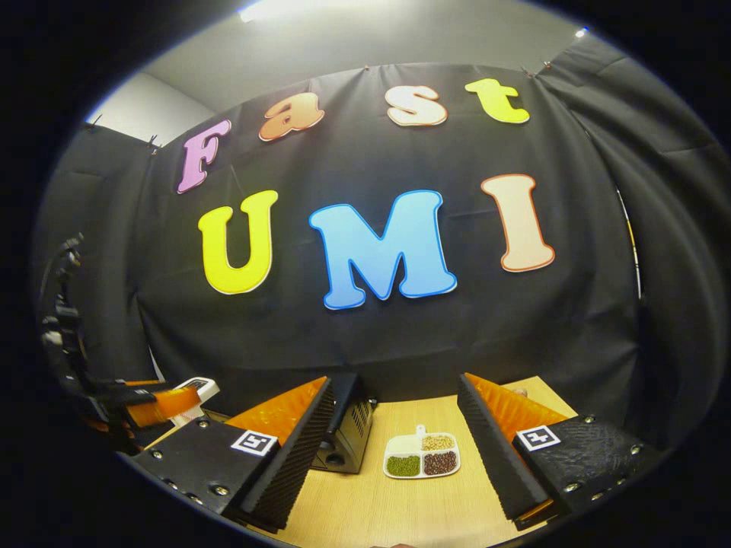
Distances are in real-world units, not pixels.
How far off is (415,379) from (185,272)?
0.840 metres

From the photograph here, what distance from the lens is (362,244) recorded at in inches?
24.17

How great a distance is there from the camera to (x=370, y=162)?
0.611 meters

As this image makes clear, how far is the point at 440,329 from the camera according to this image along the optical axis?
1.958 ft

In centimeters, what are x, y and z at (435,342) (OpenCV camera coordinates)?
(18.2, 20.6, 60.0)

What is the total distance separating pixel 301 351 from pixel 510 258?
645 mm

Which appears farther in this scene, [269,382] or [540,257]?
[269,382]

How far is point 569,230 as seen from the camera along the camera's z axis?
1.722ft

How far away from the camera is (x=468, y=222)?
0.578 meters

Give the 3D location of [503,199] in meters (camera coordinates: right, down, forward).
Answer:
(0.370, -0.235, 0.561)

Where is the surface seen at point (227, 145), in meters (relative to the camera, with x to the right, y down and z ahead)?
(-0.523, -0.530, 0.671)

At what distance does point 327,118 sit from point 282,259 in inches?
20.65

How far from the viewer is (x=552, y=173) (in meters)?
0.528

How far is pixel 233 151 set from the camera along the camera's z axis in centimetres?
66.7

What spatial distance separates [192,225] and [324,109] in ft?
2.050

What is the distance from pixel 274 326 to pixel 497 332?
0.624 m

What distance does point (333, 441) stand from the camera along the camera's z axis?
0.312 meters

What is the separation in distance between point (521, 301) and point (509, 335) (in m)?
0.113

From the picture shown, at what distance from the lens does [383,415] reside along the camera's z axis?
0.568m

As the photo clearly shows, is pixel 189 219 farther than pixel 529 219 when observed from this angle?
Yes
